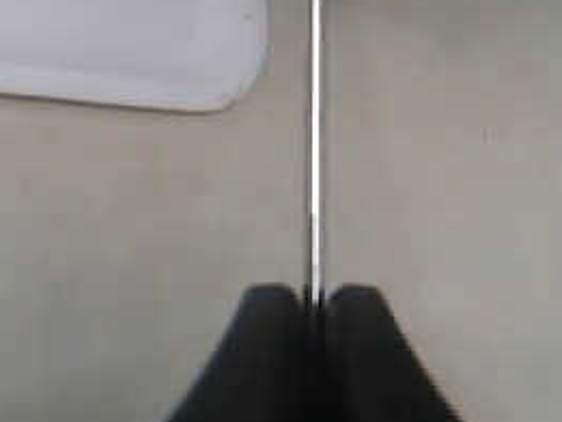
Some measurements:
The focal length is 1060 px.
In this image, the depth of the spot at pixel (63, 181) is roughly 26 centimeters.
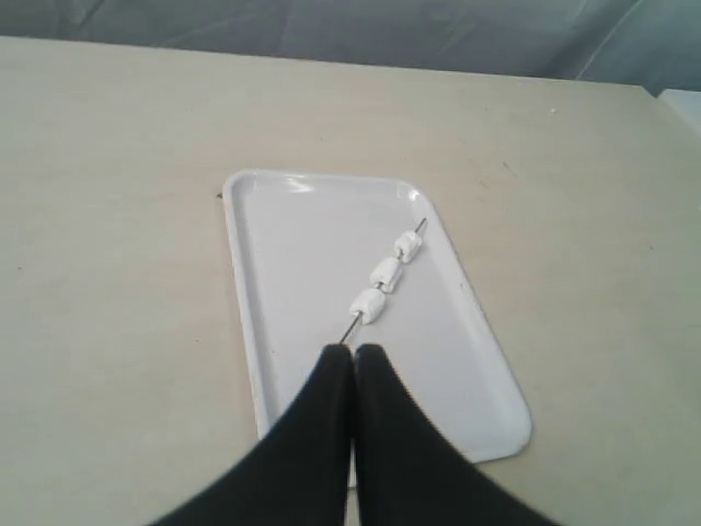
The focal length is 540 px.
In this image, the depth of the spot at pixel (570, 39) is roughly 87 centimeters.
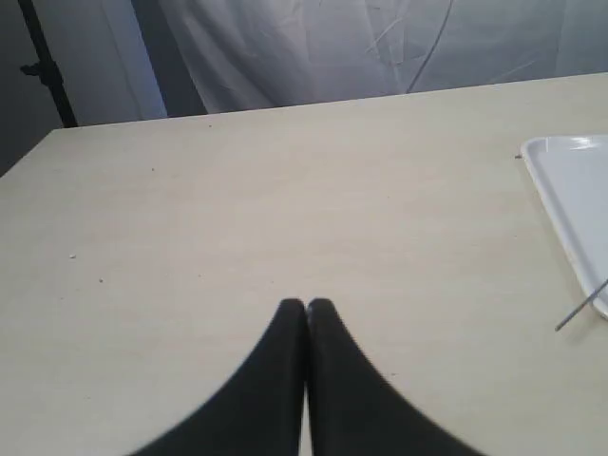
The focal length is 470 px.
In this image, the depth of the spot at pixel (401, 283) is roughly 36 centimeters.
